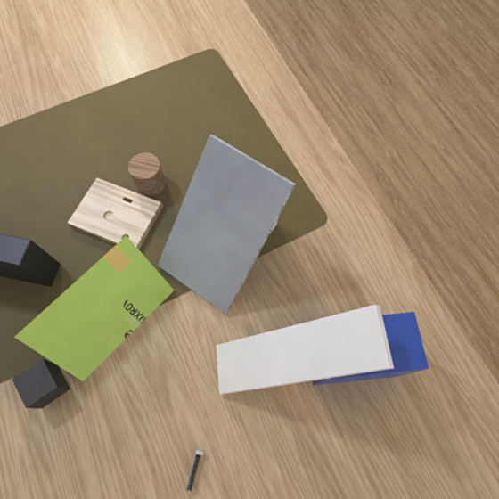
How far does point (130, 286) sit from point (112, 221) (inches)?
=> 3.7 in
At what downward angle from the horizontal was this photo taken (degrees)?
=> 68 deg
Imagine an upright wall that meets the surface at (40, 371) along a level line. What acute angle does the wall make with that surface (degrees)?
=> 90 deg
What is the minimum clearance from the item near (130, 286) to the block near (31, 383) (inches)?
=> 0.2 in
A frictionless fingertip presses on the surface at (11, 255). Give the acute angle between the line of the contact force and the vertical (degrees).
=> 0 deg
